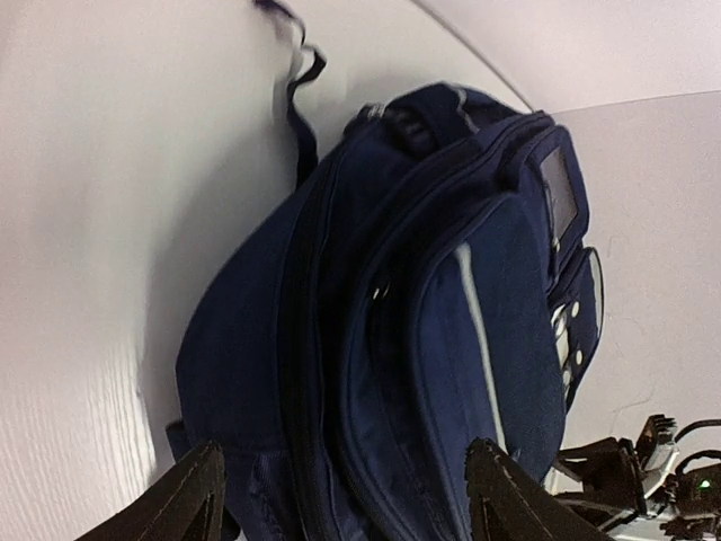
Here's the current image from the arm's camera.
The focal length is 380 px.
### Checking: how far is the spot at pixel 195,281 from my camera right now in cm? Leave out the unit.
19.7

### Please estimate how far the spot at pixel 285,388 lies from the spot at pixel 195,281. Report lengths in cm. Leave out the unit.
9.0

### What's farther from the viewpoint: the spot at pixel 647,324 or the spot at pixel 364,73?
spot at pixel 647,324

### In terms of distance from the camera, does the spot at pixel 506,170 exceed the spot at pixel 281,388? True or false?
True.

